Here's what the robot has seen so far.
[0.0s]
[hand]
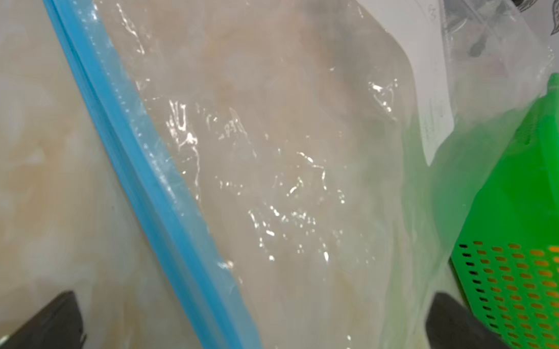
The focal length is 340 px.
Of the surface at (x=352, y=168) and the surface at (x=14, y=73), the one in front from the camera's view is the surface at (x=14, y=73).
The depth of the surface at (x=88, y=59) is 5 in.
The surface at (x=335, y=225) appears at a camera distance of 8 in.
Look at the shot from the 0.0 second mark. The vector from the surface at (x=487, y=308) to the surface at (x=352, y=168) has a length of 7 in.
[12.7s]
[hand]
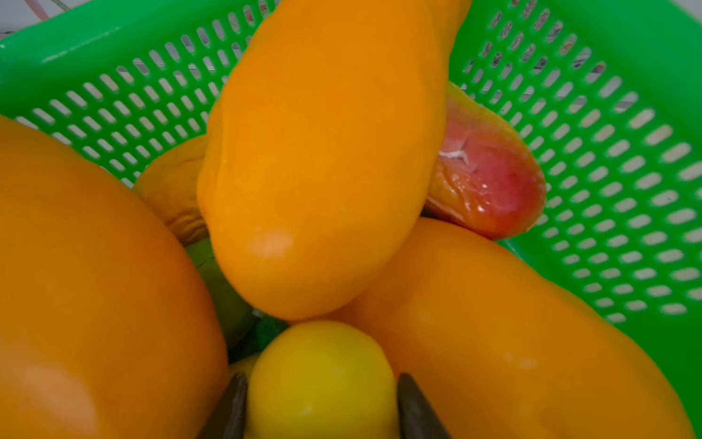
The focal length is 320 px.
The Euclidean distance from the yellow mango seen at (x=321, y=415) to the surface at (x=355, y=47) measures 3 in.
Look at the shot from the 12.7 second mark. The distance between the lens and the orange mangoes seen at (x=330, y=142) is 3 in.
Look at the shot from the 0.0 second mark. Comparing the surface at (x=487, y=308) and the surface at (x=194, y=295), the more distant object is the surface at (x=487, y=308).
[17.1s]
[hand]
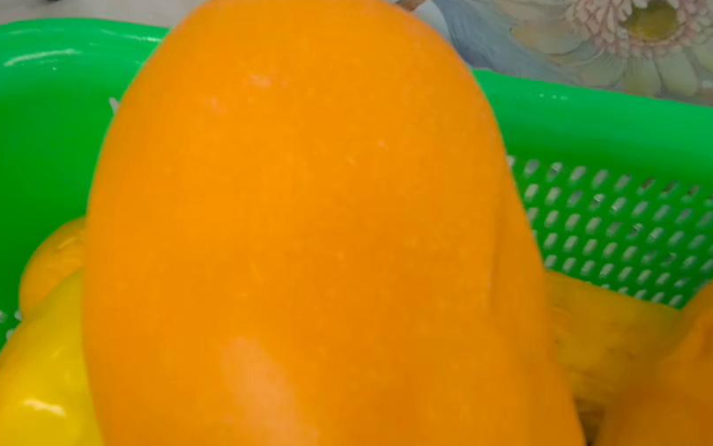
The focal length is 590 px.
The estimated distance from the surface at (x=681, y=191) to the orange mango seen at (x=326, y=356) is 6 in.
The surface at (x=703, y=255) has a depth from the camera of 8 in.
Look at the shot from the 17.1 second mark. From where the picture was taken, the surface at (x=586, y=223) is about 8 in away.
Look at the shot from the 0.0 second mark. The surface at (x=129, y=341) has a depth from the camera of 5 in.
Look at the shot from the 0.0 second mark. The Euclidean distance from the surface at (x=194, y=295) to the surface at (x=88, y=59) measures 4 in.
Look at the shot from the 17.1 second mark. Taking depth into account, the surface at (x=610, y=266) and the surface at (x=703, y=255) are 1 in apart.
